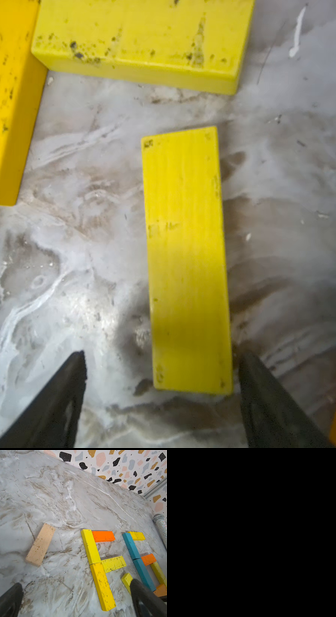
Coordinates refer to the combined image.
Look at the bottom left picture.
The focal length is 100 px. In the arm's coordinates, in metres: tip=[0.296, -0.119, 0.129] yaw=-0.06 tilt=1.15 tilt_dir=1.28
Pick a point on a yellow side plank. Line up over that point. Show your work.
Yellow side plank: pixel (160, 576)
Where the gripper would land: (41, 597)
Gap right in the image ~ 0.388 m
Gap up in the image ~ 0.067 m
Image right, in the arm's axes = (cos(yaw), sin(yaw)) = (cos(-0.06), sin(-0.06)) = (0.998, -0.060)
Image up, in the arm's axes = (-sin(yaw), cos(yaw)) = (0.060, 0.998)
Move = gap right * image right + gap up * image up = 0.388 * (0.998, -0.060) + 0.067 * (0.060, 0.998) = (0.391, 0.044) m
New position = tip + move = (0.296, -0.119) + (0.391, 0.044) = (0.687, -0.075) m
Length of the move = sqrt(0.391**2 + 0.044**2) = 0.393 m
Already lined up (within 0.02 m)? 0.393 >= 0.02, so no
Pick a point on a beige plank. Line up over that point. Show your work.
Beige plank: pixel (40, 544)
Where the gripper would land: (41, 597)
Gap right in the image ~ -0.021 m
Gap up in the image ~ 0.084 m
Image right, in the arm's axes = (cos(yaw), sin(yaw)) = (cos(-0.06), sin(-0.06)) = (0.998, -0.060)
Image up, in the arm's axes = (-sin(yaw), cos(yaw)) = (0.060, 0.998)
Move = gap right * image right + gap up * image up = -0.021 * (0.998, -0.060) + 0.084 * (0.060, 0.998) = (-0.016, 0.085) m
New position = tip + move = (0.296, -0.119) + (-0.016, 0.085) = (0.280, -0.034) m
Length of the move = sqrt((-0.016)**2 + 0.085**2) = 0.086 m
Already lined up (within 0.02 m)? 0.086 >= 0.02, so no
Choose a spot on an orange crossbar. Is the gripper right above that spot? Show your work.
Orange crossbar: pixel (148, 559)
Where the gripper would land: (41, 597)
Gap right in the image ~ 0.352 m
Gap up in the image ~ 0.116 m
Image right, in the arm's axes = (cos(yaw), sin(yaw)) = (cos(-0.06), sin(-0.06)) = (0.998, -0.060)
Image up, in the arm's axes = (-sin(yaw), cos(yaw)) = (0.060, 0.998)
Move = gap right * image right + gap up * image up = 0.352 * (0.998, -0.060) + 0.116 * (0.060, 0.998) = (0.358, 0.095) m
New position = tip + move = (0.296, -0.119) + (0.358, 0.095) = (0.654, -0.024) m
Length of the move = sqrt(0.358**2 + 0.095**2) = 0.370 m
Lined up (within 0.02 m)? 0.370 >= 0.02, so no
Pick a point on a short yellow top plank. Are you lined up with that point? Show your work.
Short yellow top plank: pixel (136, 535)
Where the gripper would land: (41, 597)
Gap right in the image ~ 0.330 m
Gap up in the image ~ 0.200 m
Image right, in the arm's axes = (cos(yaw), sin(yaw)) = (cos(-0.06), sin(-0.06)) = (0.998, -0.060)
Image up, in the arm's axes = (-sin(yaw), cos(yaw)) = (0.060, 0.998)
Move = gap right * image right + gap up * image up = 0.330 * (0.998, -0.060) + 0.200 * (0.060, 0.998) = (0.341, 0.180) m
New position = tip + move = (0.296, -0.119) + (0.341, 0.180) = (0.637, 0.061) m
Length of the move = sqrt(0.341**2 + 0.180**2) = 0.386 m
Lined up (within 0.02 m)? 0.386 >= 0.02, so no
